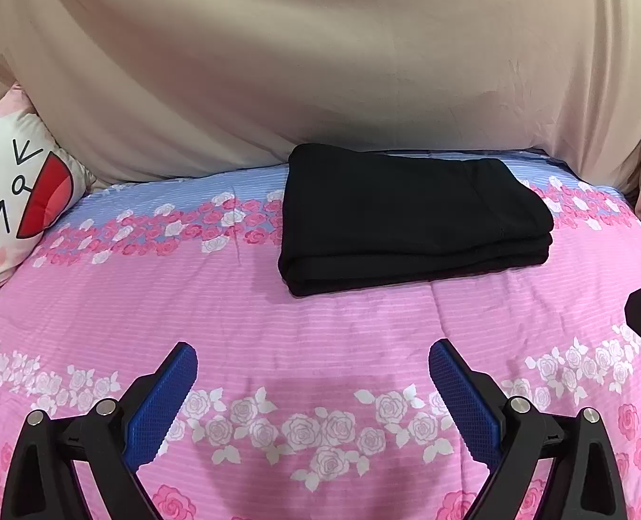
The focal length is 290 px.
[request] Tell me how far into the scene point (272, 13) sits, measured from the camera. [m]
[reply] 0.250 m
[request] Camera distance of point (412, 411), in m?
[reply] 0.178 m
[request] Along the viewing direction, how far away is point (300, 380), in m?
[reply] 0.204 m
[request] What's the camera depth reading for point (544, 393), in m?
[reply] 0.164 m
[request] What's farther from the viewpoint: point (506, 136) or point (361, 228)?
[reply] point (506, 136)
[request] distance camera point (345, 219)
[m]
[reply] 0.264 m
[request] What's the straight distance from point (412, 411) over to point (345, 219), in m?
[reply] 0.171 m
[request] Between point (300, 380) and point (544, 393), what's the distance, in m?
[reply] 0.199 m
